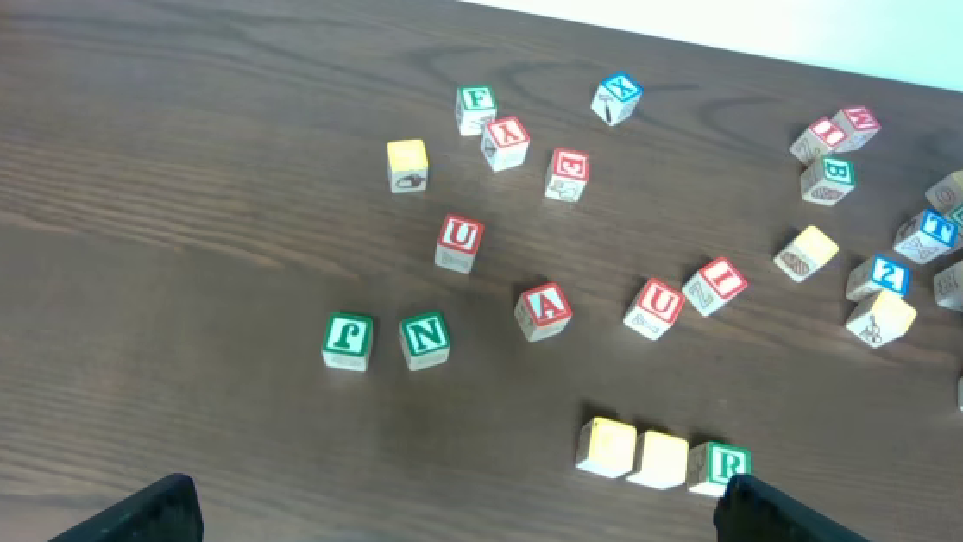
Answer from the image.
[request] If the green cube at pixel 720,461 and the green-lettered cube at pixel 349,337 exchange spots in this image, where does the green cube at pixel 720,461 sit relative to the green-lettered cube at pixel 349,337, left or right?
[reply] Left.
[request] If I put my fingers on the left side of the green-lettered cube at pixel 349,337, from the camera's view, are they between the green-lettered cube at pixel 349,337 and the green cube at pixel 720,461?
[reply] No.
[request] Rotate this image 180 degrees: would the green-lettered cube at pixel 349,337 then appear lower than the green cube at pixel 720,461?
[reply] Yes.
